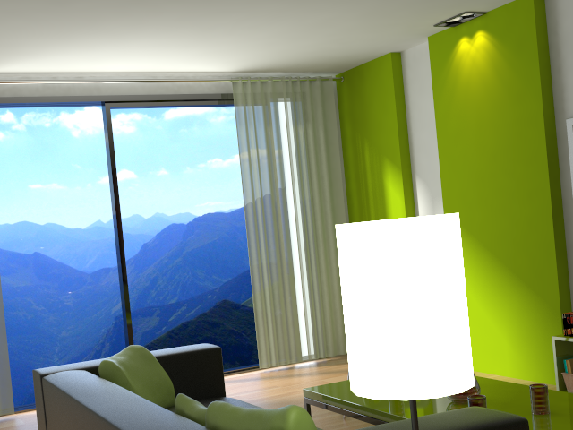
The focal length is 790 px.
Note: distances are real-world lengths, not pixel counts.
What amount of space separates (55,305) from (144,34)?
788 cm

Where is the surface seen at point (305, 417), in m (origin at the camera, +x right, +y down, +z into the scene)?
(0.06, 0.60, 2.33)

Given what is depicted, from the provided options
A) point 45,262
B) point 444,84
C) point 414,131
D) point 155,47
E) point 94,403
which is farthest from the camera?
point 45,262

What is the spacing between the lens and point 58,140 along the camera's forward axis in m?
12.5

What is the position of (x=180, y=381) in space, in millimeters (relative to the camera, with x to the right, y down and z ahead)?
(-580, 908, 4281)

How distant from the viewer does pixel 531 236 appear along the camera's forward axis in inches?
220

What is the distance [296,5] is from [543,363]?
294cm

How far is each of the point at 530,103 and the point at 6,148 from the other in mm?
8896

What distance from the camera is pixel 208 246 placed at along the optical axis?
13.0m

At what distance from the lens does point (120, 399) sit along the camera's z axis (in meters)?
3.13

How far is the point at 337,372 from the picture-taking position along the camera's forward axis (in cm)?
663

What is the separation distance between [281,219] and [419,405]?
351 cm

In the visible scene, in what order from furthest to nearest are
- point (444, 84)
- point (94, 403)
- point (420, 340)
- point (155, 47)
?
point (444, 84)
point (155, 47)
point (94, 403)
point (420, 340)

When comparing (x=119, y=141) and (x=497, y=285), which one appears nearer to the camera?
(x=497, y=285)

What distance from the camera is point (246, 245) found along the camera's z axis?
1299 cm

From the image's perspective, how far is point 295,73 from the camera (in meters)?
7.30

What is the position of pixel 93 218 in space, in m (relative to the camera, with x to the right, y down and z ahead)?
(-3.10, 0.05, 12.62)

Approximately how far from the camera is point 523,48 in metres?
5.53

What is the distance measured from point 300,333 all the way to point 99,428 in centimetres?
432

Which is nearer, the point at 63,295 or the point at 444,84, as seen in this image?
the point at 444,84

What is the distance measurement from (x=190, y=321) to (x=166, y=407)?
8.96 m

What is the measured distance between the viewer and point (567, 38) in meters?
5.33

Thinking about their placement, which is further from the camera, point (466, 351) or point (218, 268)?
point (218, 268)
